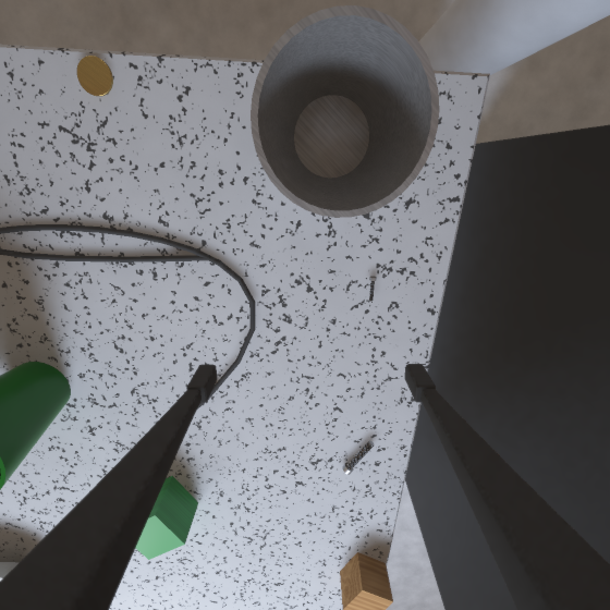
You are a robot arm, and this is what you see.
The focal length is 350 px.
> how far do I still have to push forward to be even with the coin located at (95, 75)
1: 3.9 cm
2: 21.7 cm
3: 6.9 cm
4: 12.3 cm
4
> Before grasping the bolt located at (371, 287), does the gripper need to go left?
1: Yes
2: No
2
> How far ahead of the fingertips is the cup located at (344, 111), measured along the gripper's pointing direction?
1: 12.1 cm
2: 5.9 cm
1
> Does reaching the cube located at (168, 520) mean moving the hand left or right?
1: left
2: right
1
